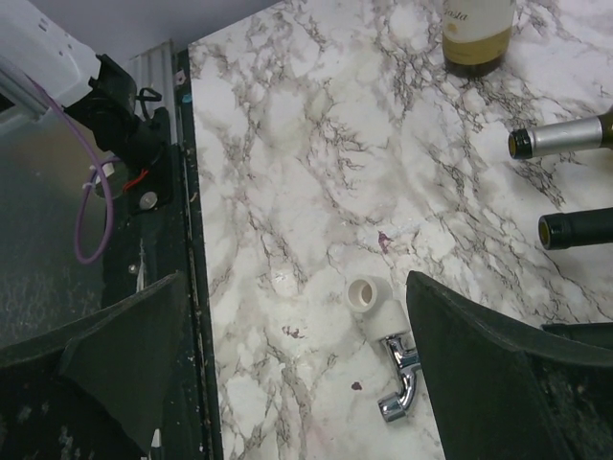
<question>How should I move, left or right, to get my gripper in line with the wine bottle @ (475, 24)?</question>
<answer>right</answer>
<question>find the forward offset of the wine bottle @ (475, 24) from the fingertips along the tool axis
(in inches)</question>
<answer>13.5 in</answer>
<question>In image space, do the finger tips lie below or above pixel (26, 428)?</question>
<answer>above</answer>
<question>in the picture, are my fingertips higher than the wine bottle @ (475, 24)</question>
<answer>no</answer>
